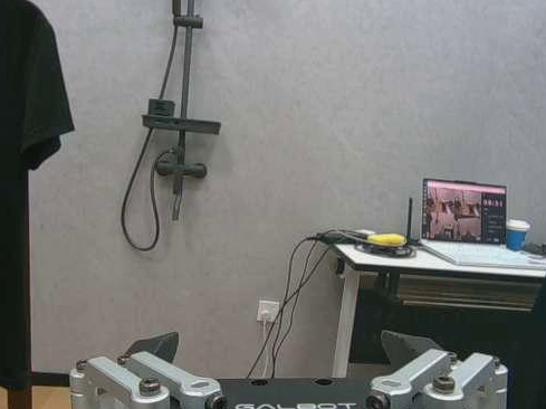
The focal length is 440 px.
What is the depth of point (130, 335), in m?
1.786
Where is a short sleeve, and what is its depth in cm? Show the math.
Position in the image: (47, 111)
Opposite edges: (46, 157), (51, 25)
Apparent size = √((51 − 46)² + (157 − 25)²) = 132 px
Actual size ≈ 19.8 cm
Distance = focal length × actual size ÷ apparent size = 440 × 19.8 ÷ 132 = 66.0 cm
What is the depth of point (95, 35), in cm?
157.1
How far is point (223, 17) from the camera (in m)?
1.593
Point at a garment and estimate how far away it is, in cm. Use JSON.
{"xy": [5, 110], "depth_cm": 65.0}
